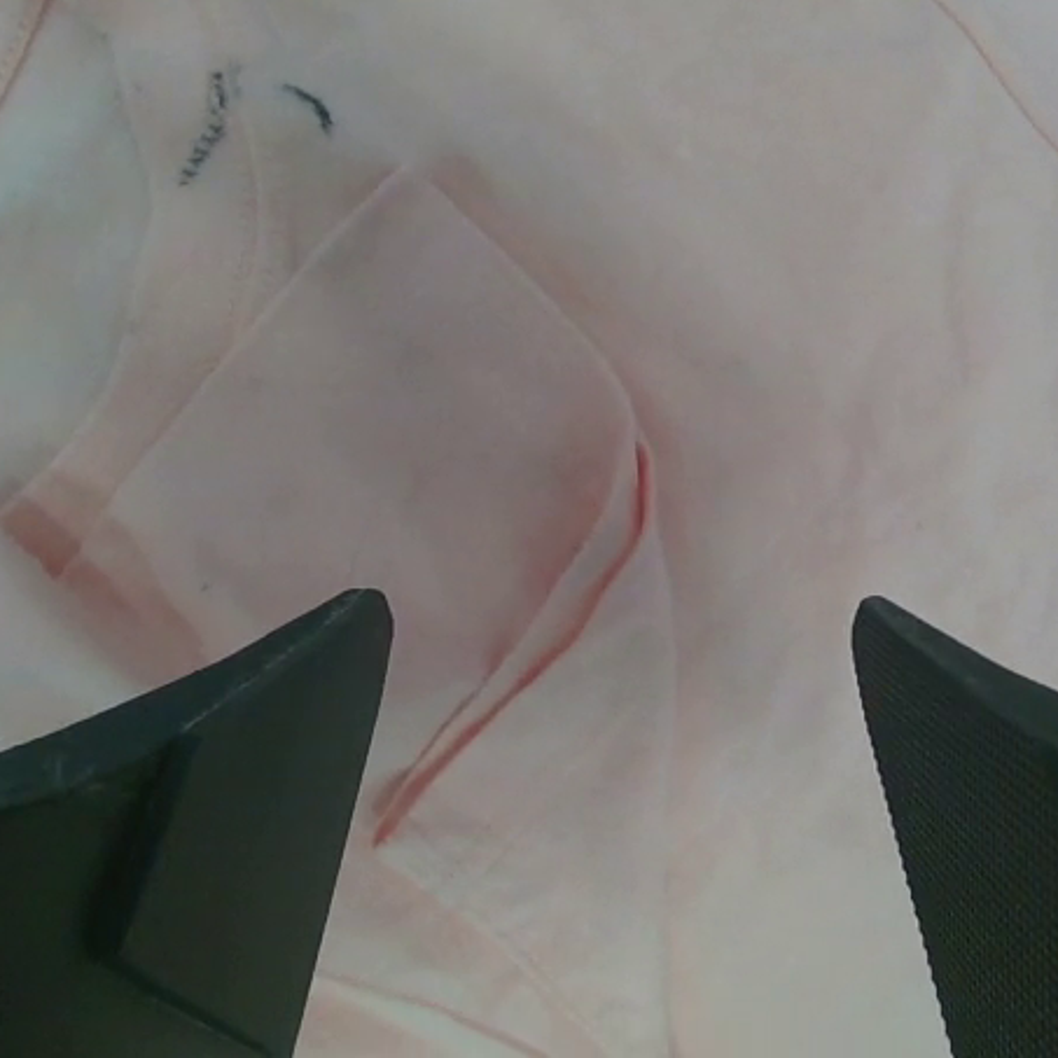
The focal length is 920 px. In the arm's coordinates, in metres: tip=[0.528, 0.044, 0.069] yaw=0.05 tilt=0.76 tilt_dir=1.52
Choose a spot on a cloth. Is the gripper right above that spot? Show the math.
Cloth: at (636, 304)
Going straight down, the gripper lands at: (595, 561)
Gap right in the picture ≈ 0.009 m
Gap up in the picture ≈ 0.055 m
Picture right, in the arm's axes = (cos(yaw), sin(yaw)) = (cos(0.05), sin(0.05)) = (0.999, 0.050)
Picture up, in the arm's axes = (-sin(yaw), cos(yaw)) = (-0.050, 0.999)
Move = gap right × picture right + gap up × picture up = 0.009 × (0.999, 0.050) + 0.055 × (-0.050, 0.999) = (0.006, 0.055) m
Goal = tip + move = (0.528, 0.044) + (0.006, 0.055) = (0.534, 0.099) m
Length of the move = √(0.006² + 0.055²) = 0.055 m
Lined up (within 0.02 m)? 0.055 ≥ 0.02, so no
